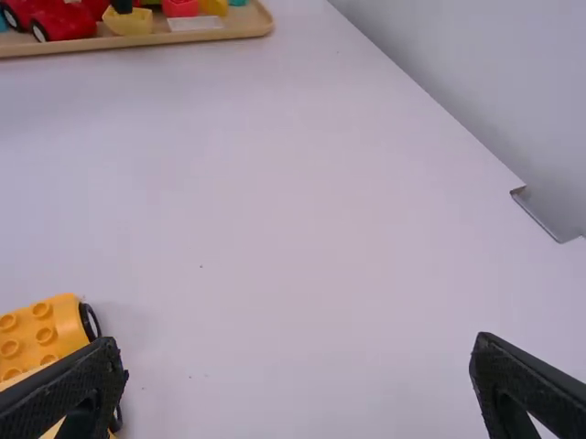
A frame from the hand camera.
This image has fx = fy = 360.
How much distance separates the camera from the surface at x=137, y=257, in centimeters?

Somewhere near 25.3 cm.

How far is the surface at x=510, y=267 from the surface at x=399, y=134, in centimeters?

Around 17.1 cm.

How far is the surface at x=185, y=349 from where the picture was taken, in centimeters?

About 21.9 cm from the camera.

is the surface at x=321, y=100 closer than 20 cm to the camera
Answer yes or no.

No.

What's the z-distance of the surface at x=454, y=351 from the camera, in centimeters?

23.9 cm from the camera.

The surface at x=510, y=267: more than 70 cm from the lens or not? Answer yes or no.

No.

